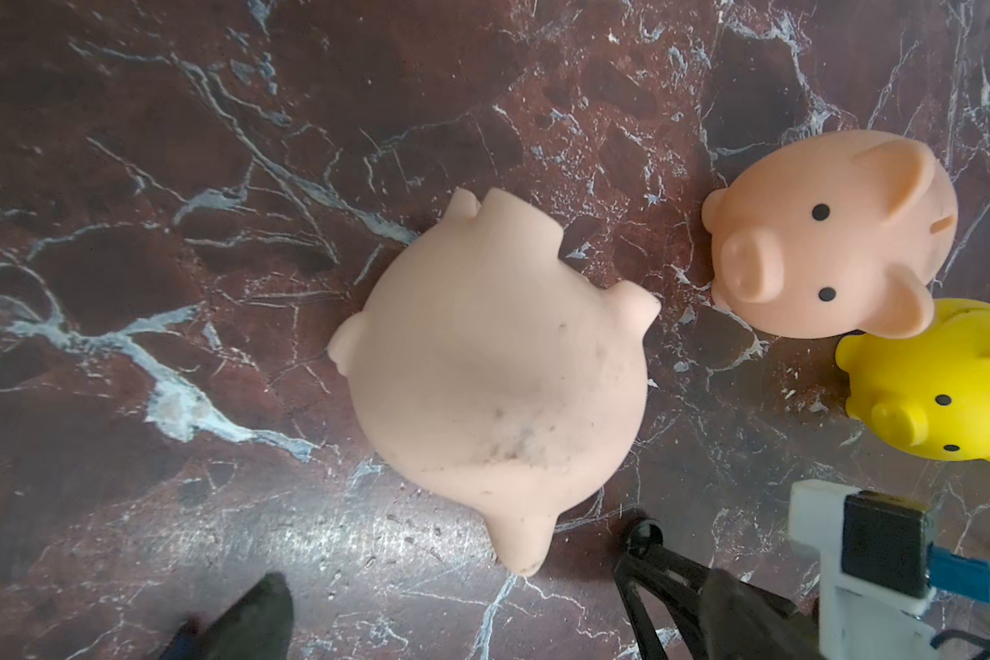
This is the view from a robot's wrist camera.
In the tool frame, the up-or-down offset from the tool line to the peach piggy bank at pixel (x=834, y=222) is 4.4 centimeters up.
To bring the tool in line with the peach piggy bank at pixel (x=834, y=222), nudge it right.
Measured at the fingertips, my distance to the yellow piggy bank at pixel (x=950, y=391) is 35.4 centimeters.
Projected onto the approach axis, the distance from the fingertips to the peach piggy bank at pixel (x=834, y=222) comes to 14.1 centimeters.
